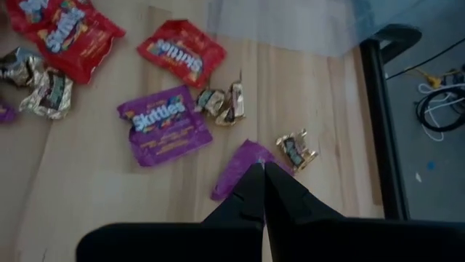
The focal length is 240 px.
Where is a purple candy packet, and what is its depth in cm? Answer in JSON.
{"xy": [7, 111], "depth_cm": 20.5}
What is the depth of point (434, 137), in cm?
165.7
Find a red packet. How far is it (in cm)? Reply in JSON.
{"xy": [179, 48], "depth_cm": 26.9}
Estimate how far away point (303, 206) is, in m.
0.066
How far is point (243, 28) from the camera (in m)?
0.298
